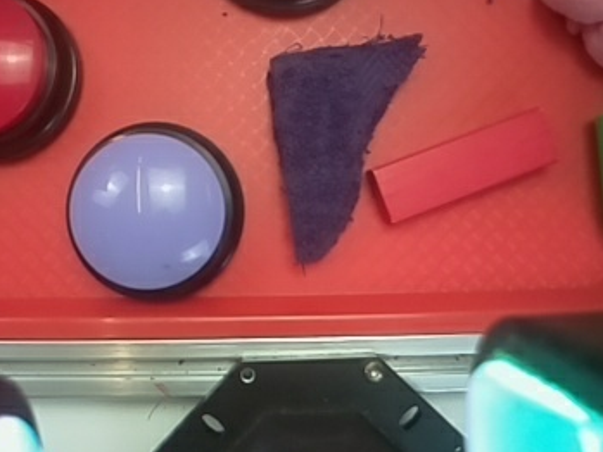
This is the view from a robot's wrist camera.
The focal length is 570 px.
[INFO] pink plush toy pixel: Not in this picture.
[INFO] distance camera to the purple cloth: 28 cm.
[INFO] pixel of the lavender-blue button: (151, 204)
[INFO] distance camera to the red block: 29 cm.
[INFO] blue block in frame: False.
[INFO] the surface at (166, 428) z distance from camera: 28 cm.
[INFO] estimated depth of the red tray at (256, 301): 29 cm.
